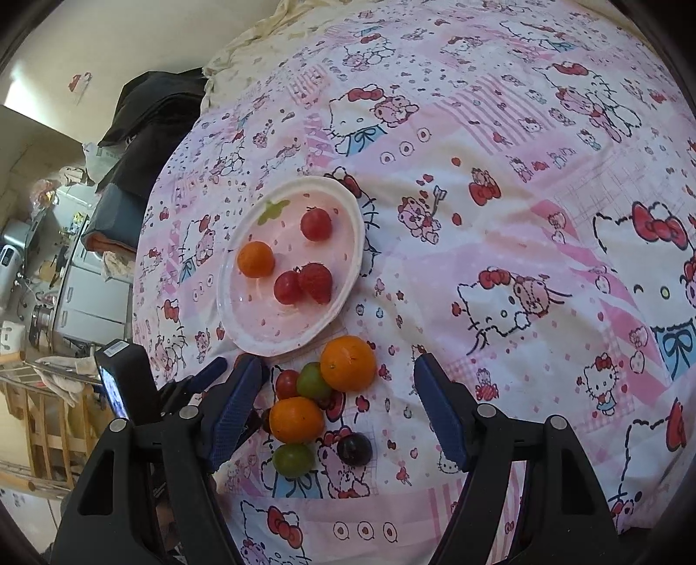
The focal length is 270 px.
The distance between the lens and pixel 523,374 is thirteen centimetres.
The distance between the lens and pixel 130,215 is fifty-one centimetres.
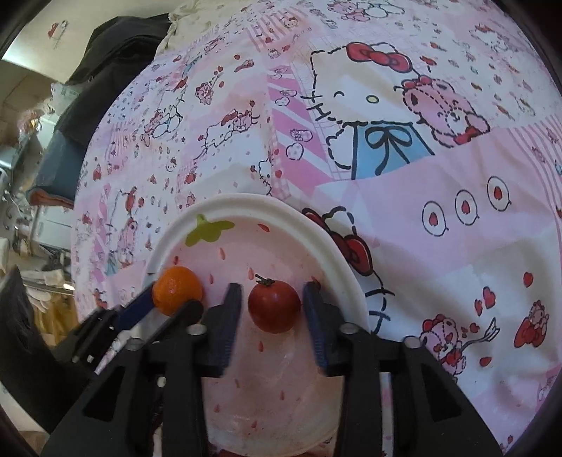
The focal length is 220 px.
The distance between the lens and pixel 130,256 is twenty-one centimetres.
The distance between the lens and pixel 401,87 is ten centimetres.
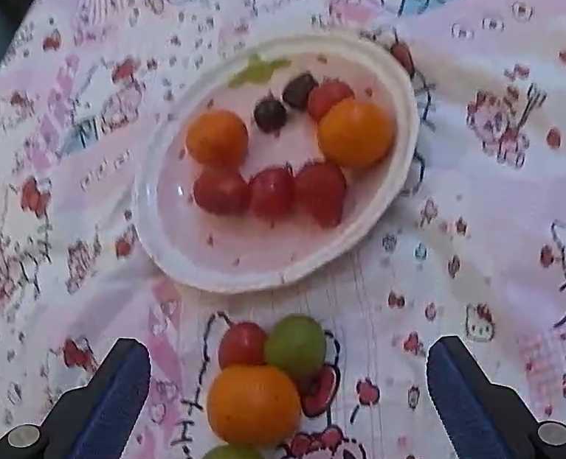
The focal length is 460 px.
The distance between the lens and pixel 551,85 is twenty-two centimetres.
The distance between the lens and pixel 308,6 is thirty-four centimetres.
